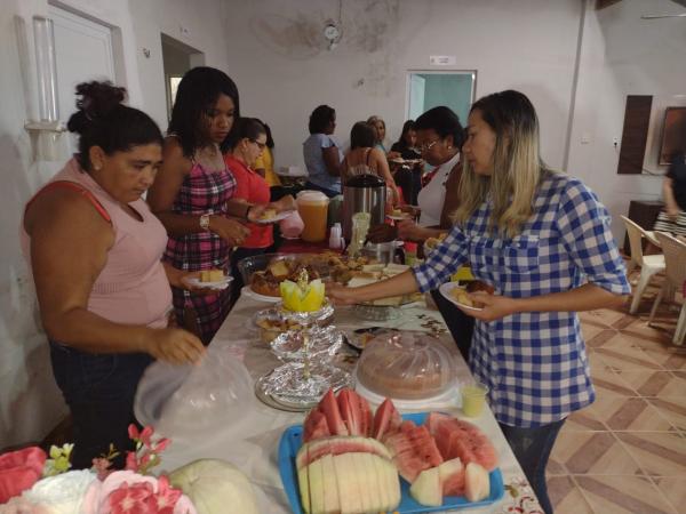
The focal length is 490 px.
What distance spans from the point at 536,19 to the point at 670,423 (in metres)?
4.98

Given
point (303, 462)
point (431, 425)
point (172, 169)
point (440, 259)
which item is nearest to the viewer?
point (303, 462)

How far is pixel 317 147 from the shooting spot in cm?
428

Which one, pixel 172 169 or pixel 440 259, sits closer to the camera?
pixel 440 259

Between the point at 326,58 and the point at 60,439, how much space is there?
5.07 m

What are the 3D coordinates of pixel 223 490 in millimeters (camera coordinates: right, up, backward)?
(-153, -300, -627)

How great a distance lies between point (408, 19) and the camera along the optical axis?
589 centimetres

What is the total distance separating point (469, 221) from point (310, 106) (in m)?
5.12

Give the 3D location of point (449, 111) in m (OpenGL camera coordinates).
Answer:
(0.52, 0.71, -2.39)

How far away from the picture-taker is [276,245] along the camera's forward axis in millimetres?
3283

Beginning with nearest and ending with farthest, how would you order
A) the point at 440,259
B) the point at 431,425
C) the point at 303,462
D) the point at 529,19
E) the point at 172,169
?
the point at 303,462
the point at 431,425
the point at 440,259
the point at 172,169
the point at 529,19

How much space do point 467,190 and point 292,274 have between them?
2.18 ft

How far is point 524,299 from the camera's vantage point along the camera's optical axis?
1231 millimetres

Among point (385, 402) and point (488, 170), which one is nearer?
point (385, 402)

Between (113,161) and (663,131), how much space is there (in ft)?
22.5

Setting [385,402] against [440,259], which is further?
[440,259]

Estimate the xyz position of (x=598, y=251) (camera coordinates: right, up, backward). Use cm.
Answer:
(61, 1, -117)

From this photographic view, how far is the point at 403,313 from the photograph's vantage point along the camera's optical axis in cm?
177

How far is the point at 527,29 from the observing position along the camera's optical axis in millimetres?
5914

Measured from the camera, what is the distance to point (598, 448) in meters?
2.42

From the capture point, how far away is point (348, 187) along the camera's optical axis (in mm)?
2676

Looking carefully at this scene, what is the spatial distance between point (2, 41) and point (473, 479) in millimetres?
2381

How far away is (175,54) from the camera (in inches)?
236
